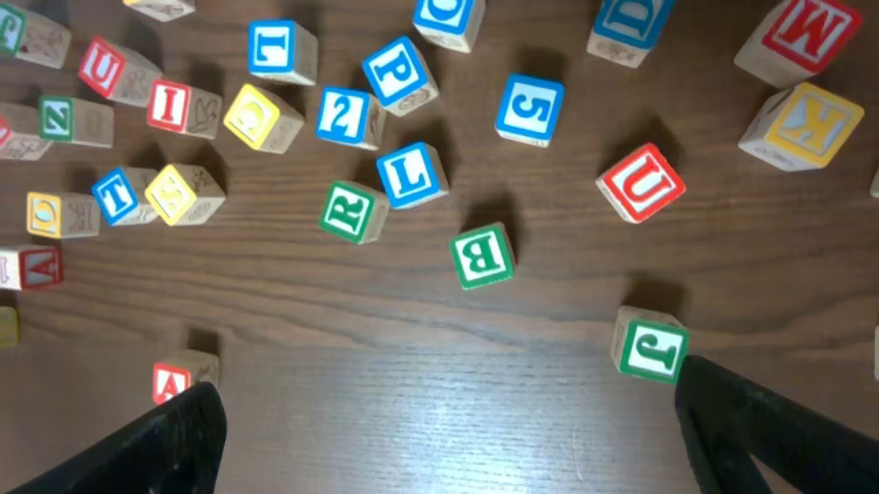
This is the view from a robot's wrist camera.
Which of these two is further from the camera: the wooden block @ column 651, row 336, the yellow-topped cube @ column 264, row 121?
The farther one is the yellow-topped cube.
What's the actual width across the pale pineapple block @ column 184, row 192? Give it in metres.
The pale pineapple block @ column 184, row 192: about 0.042 metres.
